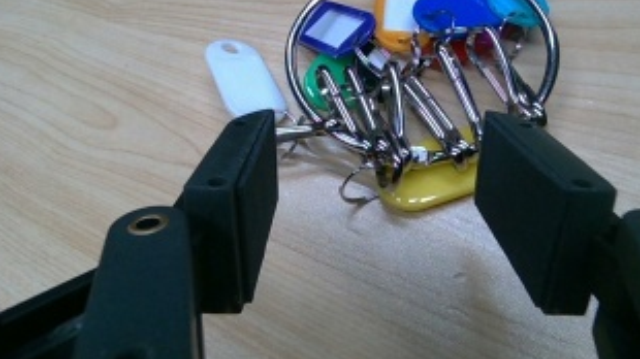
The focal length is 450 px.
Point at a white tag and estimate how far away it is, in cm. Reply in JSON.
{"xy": [246, 85], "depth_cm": 15.9}
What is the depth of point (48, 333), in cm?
6.2
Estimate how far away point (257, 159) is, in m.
0.084
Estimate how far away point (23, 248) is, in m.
0.144
